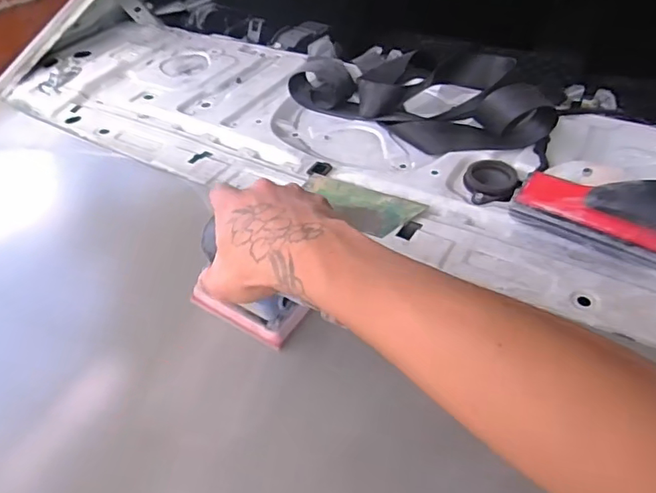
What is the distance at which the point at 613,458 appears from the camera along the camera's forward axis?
18.7cm

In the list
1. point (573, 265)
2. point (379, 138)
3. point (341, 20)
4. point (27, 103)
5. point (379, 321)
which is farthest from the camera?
point (341, 20)

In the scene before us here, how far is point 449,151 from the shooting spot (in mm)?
651

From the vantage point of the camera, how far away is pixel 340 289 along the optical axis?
286mm

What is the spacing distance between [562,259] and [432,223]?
130mm

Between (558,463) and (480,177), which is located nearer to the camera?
(558,463)

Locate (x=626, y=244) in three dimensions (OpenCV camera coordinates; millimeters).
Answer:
(280, -2, 500)

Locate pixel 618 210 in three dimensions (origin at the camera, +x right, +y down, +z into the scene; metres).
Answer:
(0.269, -0.033, 0.492)

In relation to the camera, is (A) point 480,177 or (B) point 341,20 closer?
(A) point 480,177

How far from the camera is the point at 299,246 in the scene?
314 millimetres

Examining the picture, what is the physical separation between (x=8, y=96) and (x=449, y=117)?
2.313ft

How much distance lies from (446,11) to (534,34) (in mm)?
317

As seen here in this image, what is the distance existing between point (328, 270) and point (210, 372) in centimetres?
18.3

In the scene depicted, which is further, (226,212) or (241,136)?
(241,136)

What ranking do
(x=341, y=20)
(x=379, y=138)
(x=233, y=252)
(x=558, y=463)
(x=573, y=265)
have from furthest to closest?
1. (x=341, y=20)
2. (x=379, y=138)
3. (x=573, y=265)
4. (x=233, y=252)
5. (x=558, y=463)

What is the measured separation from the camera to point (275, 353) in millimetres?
420

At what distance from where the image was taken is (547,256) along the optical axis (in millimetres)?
519

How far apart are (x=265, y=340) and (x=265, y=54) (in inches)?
24.90

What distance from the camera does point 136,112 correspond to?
30.65 inches

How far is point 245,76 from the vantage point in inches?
33.02

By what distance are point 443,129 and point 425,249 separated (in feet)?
0.71

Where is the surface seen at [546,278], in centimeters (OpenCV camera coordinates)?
(20.2, 3.0, 49.1)

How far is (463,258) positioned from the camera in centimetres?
51.9
